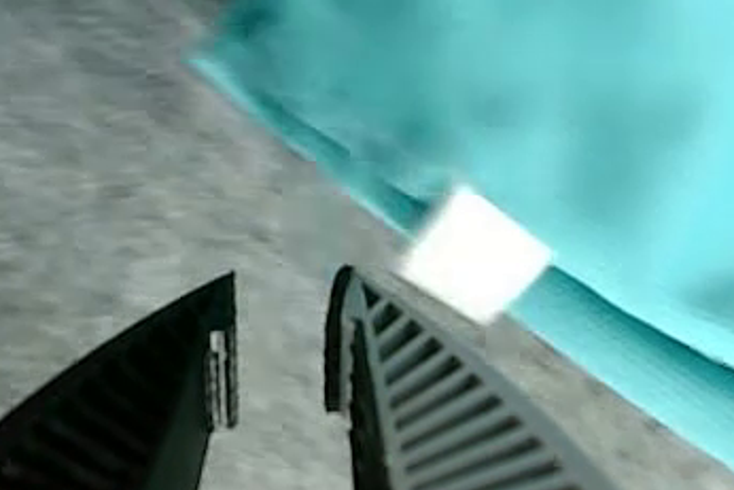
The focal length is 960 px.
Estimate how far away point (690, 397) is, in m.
0.12
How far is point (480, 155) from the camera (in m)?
0.11
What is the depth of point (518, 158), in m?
0.11
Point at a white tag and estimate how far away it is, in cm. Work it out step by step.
Location: (474, 257)
Edges: (444, 301), (508, 216)
Apparent span = √((508 - 444)² + (301 - 216)²) = 106 px
True span ≈ 1.3 cm
Distance from the camera = focal length · true span / apparent span = 960 · 1.3 / 106 = 11.8 cm
